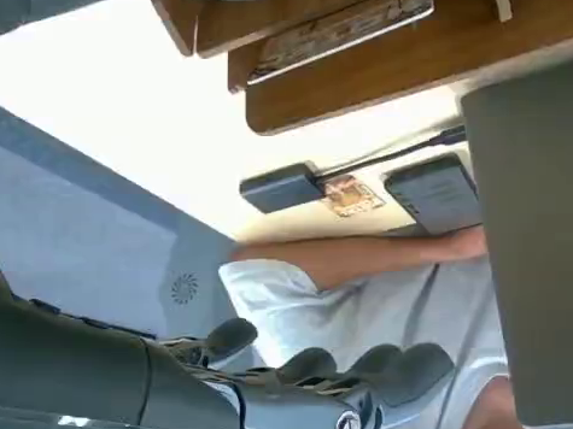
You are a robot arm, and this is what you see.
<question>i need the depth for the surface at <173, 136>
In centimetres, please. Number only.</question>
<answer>43.8</answer>
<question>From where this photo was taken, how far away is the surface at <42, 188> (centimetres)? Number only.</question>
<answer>205.8</answer>
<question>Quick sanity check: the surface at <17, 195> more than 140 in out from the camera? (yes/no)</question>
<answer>No.</answer>
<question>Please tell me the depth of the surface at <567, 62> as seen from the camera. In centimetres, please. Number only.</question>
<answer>34.7</answer>
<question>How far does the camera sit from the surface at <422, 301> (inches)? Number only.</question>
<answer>24.0</answer>
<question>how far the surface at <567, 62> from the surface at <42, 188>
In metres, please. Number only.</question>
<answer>2.048</answer>
